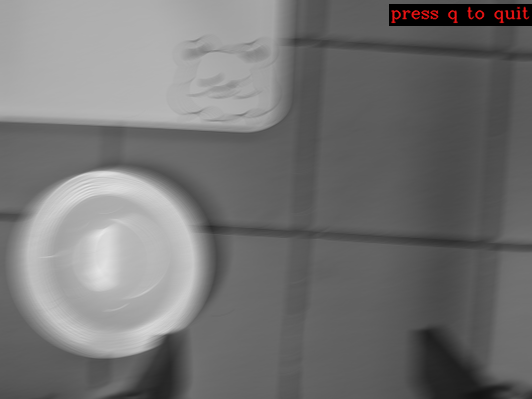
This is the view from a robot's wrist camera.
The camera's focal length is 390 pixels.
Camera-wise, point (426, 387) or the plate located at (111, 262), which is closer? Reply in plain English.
Point (426, 387) is nearer.
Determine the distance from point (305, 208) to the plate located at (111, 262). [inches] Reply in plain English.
Somewhere around 9.8 in.
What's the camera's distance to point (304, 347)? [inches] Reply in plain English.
Estimated at 19.4 in.
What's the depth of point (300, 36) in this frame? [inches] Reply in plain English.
I'd say 18.9 in.
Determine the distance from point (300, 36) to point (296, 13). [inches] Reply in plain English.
approx 1.2 in
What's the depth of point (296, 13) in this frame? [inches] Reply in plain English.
18.9 in or so.
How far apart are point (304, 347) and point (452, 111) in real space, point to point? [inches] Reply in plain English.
That's roughly 13.9 in.
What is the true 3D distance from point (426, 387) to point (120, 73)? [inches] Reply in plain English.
It's about 18.6 in.
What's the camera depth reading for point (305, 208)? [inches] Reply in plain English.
Depth: 19.2 in.
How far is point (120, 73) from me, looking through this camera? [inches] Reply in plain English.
18.8 in or so.
